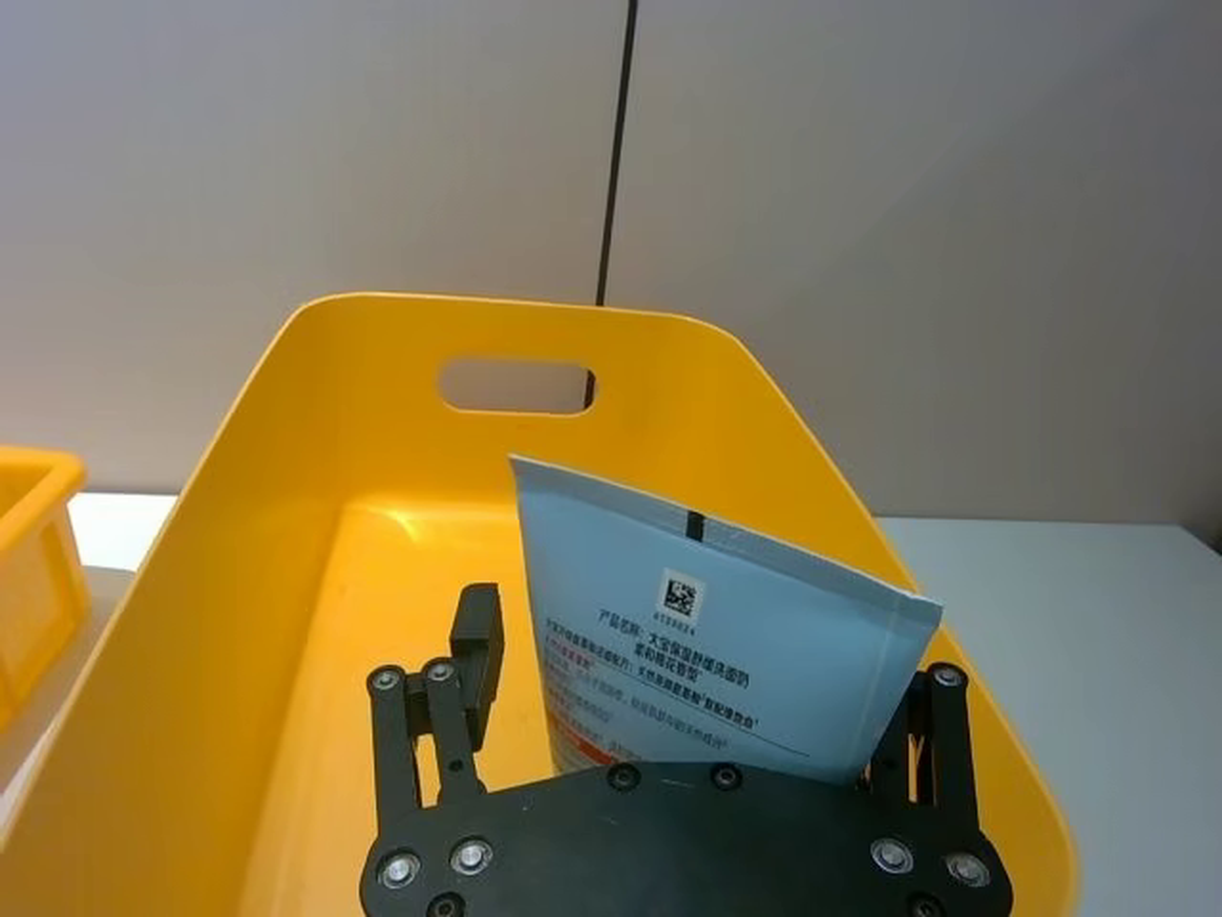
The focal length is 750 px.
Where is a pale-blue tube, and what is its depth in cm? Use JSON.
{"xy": [715, 612], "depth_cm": 12.6}
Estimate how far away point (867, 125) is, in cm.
35.7
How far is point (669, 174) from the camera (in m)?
0.36
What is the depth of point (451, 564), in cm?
36.0
